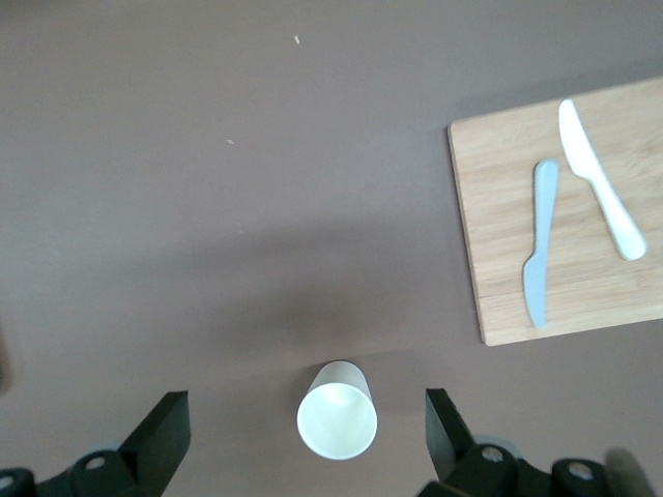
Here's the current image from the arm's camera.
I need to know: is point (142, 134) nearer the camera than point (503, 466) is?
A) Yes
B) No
B
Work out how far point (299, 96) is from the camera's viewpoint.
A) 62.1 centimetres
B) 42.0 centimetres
B
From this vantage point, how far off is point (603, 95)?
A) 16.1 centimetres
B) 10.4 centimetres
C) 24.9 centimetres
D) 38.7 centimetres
D
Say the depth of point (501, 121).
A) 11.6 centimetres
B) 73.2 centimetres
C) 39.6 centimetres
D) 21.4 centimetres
C
